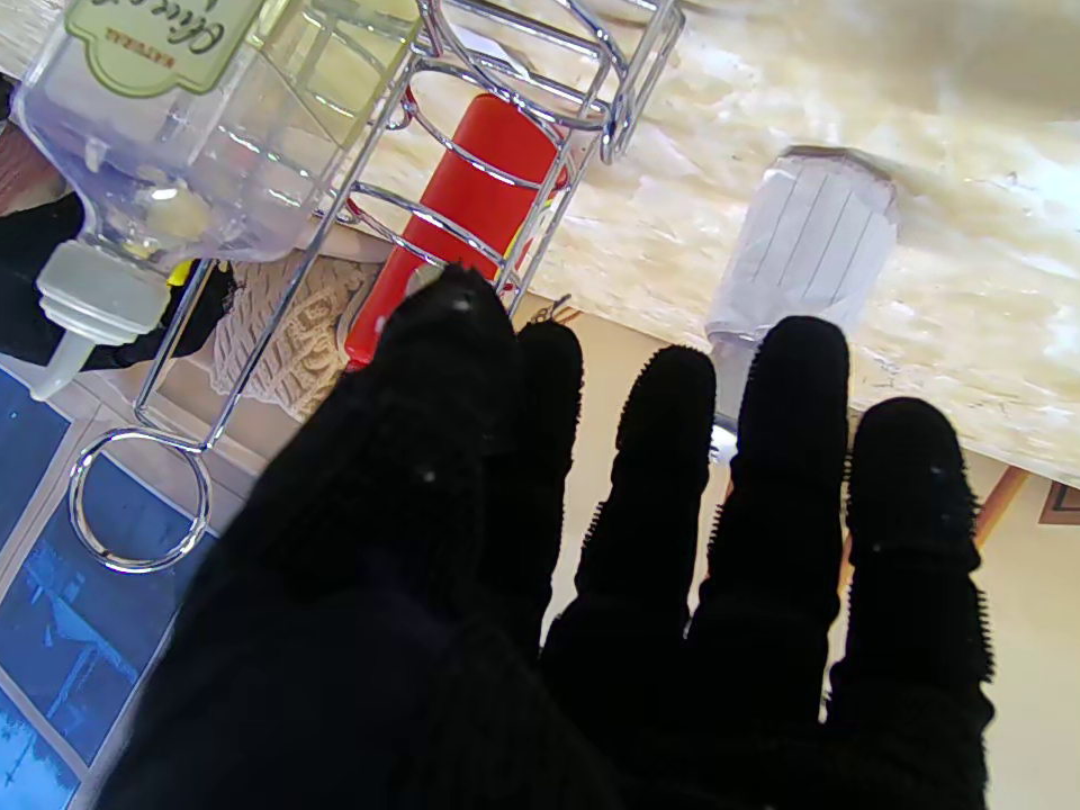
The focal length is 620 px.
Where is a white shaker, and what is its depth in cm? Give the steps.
Position in the image: (809, 254)
Edges: (728, 262), (857, 323)
Span in pixels = √((857 - 728)² + (323 - 262)²) = 143 px
Real span ≈ 4.1 cm
Depth = focal length · real span / span in pixels = 620 · 4.1 / 143 = 17.8 cm
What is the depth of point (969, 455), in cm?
40.6
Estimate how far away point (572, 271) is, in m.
0.409
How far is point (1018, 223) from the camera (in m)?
0.170
